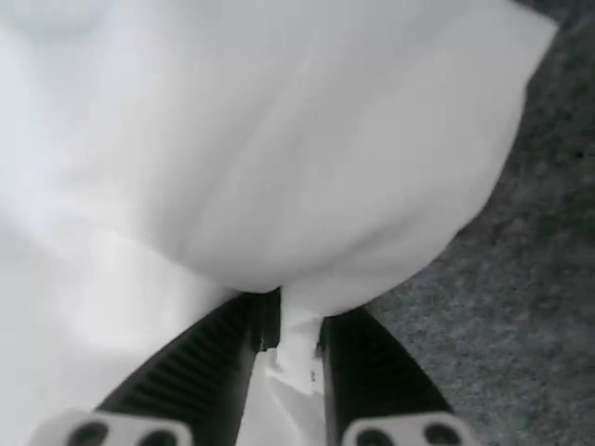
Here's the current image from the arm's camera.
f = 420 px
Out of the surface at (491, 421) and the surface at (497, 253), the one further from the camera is the surface at (491, 421).
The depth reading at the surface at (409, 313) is twelve centimetres.
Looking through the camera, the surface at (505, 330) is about twelve centimetres away.
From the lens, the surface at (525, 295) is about twelve centimetres away.
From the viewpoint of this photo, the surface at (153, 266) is thirteen centimetres away.
